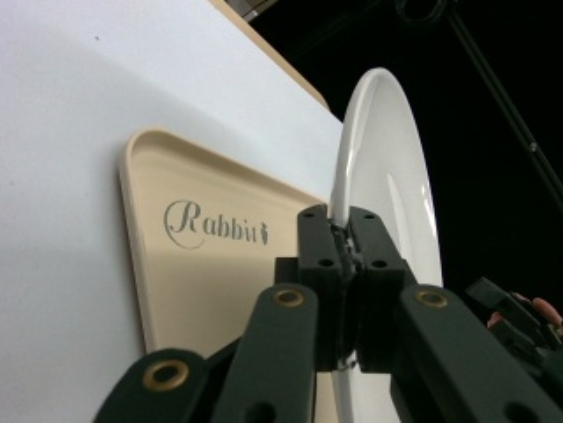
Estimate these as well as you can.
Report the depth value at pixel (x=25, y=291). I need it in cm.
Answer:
I'd estimate 14 centimetres.
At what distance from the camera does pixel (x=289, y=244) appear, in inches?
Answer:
That's 13 inches.
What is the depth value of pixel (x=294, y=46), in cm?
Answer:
About 150 centimetres.
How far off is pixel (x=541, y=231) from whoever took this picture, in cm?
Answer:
It's about 110 centimetres away.
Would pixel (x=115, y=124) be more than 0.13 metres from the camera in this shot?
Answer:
yes
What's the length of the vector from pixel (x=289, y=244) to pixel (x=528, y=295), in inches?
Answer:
It comes to 44 inches.
